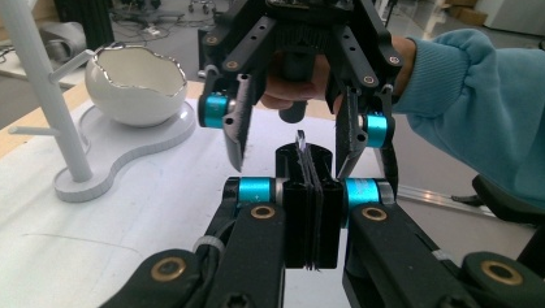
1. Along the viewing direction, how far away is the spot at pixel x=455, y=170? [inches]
64.9 in
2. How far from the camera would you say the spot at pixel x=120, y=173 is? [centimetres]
36.3 cm
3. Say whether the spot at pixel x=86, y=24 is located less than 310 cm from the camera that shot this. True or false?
True
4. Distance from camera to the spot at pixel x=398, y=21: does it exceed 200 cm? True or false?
True
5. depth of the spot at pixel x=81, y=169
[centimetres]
31.9 cm
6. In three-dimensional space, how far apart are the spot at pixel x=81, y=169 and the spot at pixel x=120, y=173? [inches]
1.9 in
